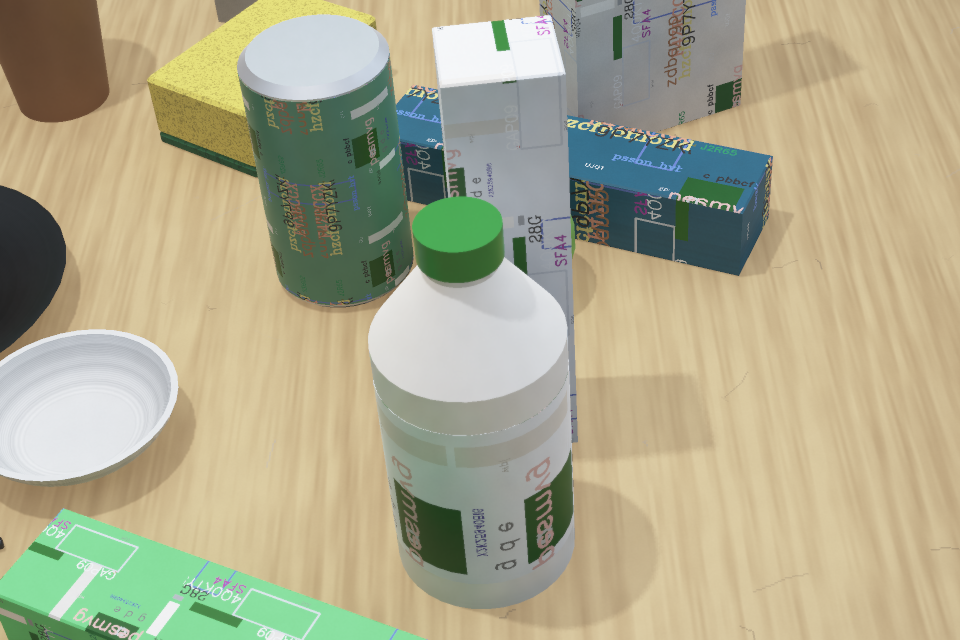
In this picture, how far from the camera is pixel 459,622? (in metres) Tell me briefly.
The depth of pixel 459,622 is 0.592m.
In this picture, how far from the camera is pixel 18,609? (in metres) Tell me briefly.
The depth of pixel 18,609 is 0.570m.
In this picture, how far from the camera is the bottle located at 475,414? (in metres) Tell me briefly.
The depth of the bottle located at 475,414 is 0.527m.
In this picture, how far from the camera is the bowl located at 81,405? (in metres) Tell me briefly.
The depth of the bowl located at 81,405 is 0.689m.
